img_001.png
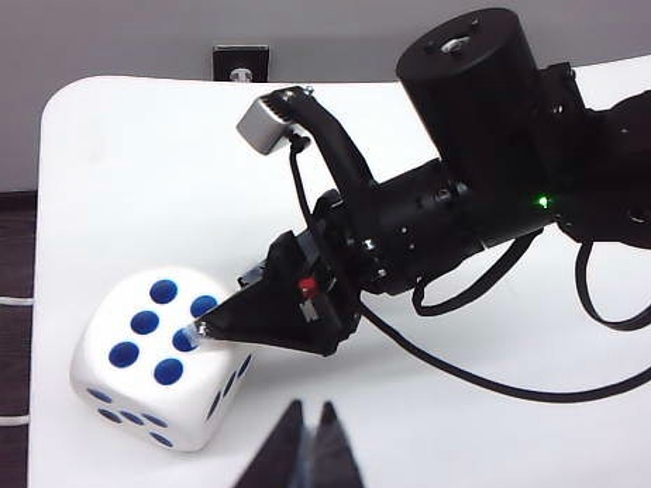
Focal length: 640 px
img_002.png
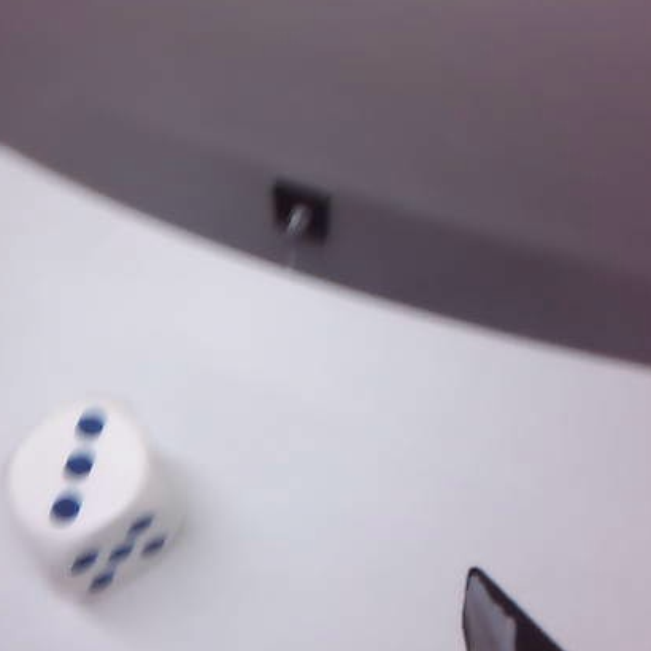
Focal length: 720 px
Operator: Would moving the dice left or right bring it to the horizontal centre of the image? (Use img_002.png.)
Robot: right
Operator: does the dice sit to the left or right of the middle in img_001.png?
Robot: left
